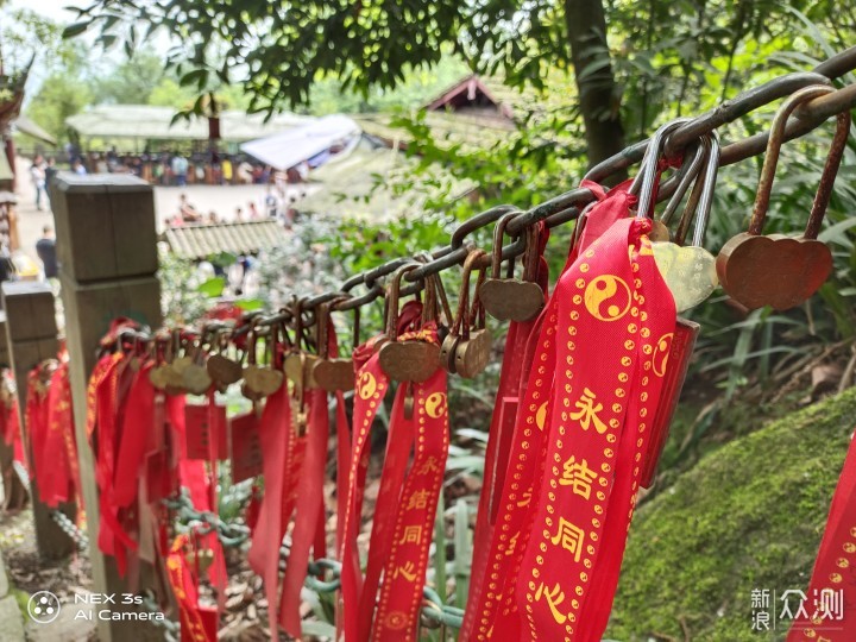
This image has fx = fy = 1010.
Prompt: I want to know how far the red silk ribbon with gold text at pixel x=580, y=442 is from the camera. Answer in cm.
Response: 41.0

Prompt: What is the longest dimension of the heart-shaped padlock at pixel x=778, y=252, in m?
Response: 0.093

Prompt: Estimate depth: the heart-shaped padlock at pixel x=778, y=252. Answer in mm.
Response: 408

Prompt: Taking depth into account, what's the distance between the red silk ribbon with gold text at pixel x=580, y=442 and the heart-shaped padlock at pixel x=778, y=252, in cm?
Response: 11.0

